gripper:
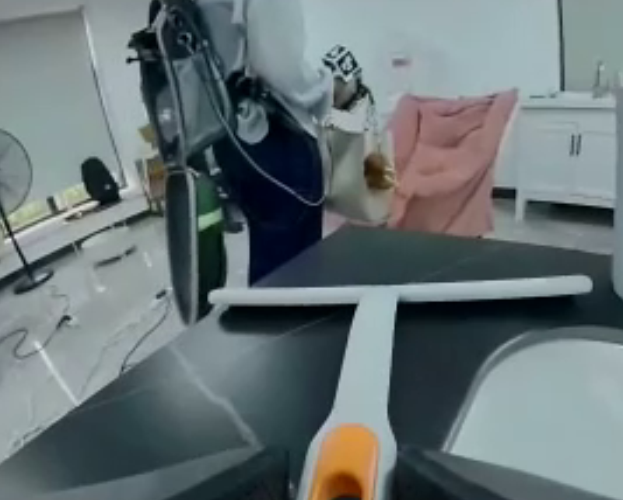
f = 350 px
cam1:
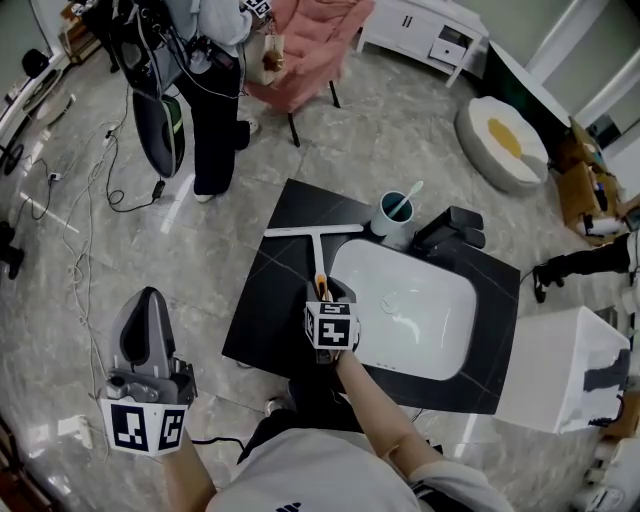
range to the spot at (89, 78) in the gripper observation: 329 cm.
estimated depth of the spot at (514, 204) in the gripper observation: 227 cm.
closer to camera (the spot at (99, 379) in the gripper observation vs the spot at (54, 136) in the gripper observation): The spot at (99, 379) in the gripper observation.
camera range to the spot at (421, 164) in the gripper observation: 148 cm.
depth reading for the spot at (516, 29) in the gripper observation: 196 cm.
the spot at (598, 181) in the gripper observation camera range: 164 cm.
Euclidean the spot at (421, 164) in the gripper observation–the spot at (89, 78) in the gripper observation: 366 cm.
